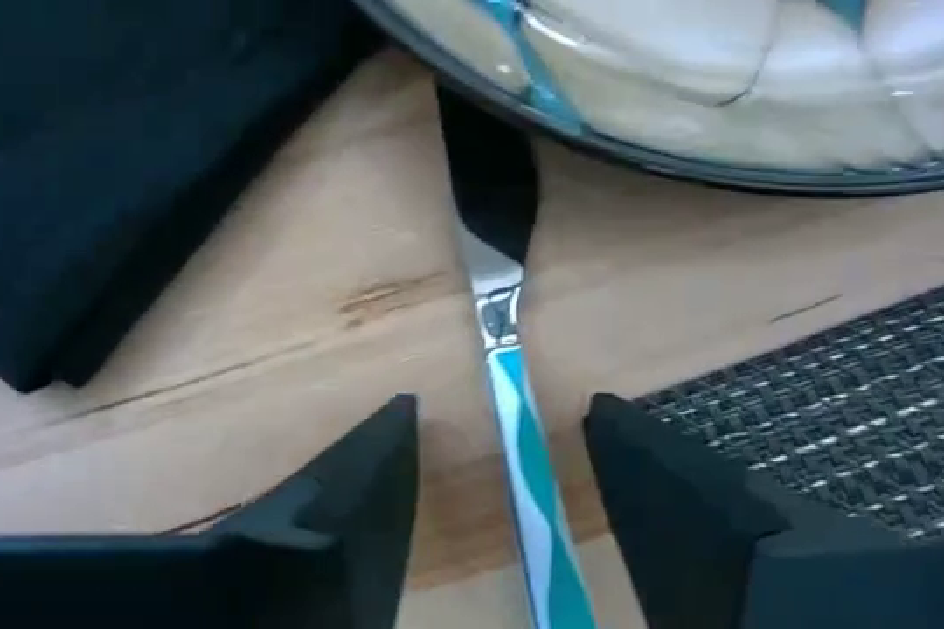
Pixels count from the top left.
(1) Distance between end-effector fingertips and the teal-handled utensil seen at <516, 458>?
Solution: 0.008 m
